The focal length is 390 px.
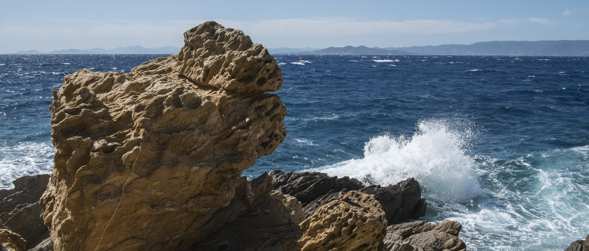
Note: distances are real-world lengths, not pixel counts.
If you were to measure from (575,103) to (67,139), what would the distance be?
39.0 metres

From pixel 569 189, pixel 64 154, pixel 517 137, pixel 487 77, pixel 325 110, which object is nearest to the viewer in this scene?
pixel 64 154

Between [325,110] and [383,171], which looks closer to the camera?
[383,171]

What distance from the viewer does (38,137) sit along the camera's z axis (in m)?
18.2

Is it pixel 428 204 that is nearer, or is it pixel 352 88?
pixel 428 204

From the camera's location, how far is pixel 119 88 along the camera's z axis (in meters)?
6.58

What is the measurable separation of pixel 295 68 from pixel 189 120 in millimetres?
65992

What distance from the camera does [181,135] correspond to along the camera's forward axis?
545 centimetres

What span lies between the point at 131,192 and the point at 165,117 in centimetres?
110

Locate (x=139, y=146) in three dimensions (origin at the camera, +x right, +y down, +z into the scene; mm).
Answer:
(-2051, 275, 5184)

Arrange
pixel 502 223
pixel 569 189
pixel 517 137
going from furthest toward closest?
pixel 517 137 > pixel 569 189 > pixel 502 223

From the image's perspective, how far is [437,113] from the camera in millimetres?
27938

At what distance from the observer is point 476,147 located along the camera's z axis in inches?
798

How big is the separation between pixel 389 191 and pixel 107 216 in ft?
26.6

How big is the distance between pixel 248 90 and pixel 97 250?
126 inches

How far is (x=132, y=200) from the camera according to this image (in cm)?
526

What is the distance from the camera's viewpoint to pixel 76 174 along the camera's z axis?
4992 mm

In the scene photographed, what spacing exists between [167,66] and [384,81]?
1735 inches

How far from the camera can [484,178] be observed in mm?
16062

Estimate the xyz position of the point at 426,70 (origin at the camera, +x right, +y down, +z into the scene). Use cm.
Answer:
(2363, -990, 7044)

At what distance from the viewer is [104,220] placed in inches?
207

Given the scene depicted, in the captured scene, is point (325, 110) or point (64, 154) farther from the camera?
point (325, 110)

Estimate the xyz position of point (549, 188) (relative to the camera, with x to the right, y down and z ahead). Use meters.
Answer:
(9.63, 2.38, 14.82)
